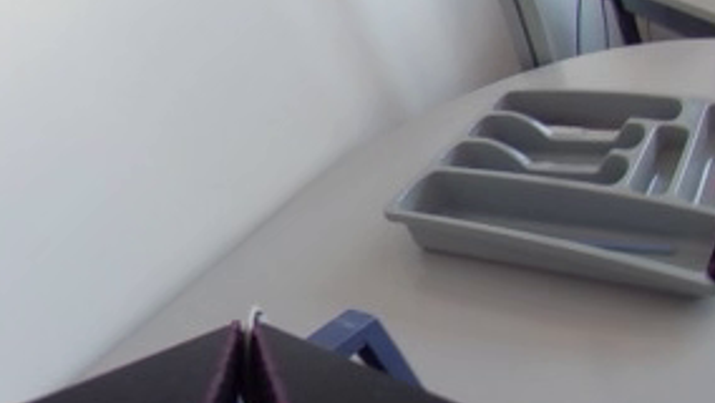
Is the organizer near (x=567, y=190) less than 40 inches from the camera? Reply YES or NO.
YES.
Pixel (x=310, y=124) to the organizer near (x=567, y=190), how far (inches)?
19.0 inches.
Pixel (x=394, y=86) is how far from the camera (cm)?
103.0 centimeters.
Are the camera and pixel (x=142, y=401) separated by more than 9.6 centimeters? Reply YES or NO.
NO.
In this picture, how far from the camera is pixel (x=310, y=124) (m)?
0.905 meters.
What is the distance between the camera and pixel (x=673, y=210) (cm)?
45.1 centimeters.
